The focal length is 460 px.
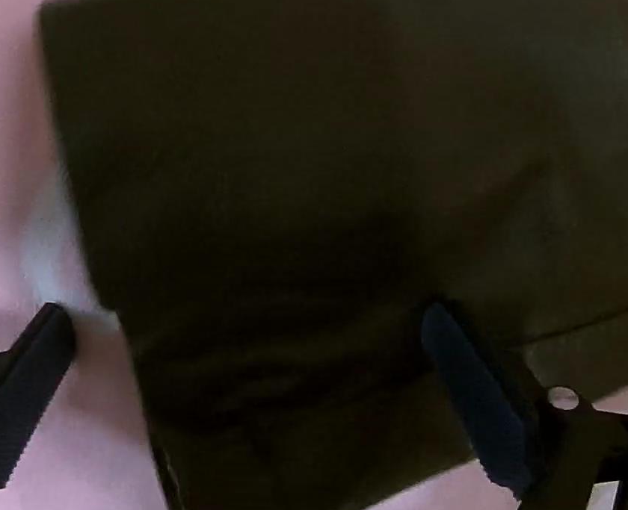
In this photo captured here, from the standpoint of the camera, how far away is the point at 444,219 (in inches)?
4.80

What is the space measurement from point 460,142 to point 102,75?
9.7 centimetres

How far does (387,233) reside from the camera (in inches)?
4.70

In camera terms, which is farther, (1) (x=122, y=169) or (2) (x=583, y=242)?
(2) (x=583, y=242)

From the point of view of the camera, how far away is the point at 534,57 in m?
0.12

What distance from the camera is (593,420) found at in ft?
0.24

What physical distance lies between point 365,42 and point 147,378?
106 mm

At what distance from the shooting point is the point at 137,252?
10.8cm

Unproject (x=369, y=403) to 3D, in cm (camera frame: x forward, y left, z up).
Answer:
(12.7, -1.7, -4.3)

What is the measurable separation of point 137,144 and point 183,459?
8.7 centimetres

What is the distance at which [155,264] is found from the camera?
4.31 inches

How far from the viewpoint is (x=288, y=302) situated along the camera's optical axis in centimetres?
11.7

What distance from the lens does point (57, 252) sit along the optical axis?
106mm

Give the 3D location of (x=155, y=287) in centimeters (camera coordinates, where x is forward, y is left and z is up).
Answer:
(11.1, 3.9, -0.9)

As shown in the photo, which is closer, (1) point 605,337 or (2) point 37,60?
(2) point 37,60

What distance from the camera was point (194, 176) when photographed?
0.352ft

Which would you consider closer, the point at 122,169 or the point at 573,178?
the point at 122,169

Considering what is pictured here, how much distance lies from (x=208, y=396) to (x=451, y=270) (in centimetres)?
7.4

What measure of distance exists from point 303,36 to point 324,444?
112mm

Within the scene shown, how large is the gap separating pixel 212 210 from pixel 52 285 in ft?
0.16

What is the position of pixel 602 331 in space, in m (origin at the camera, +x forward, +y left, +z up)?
(0.139, -0.103, -0.031)
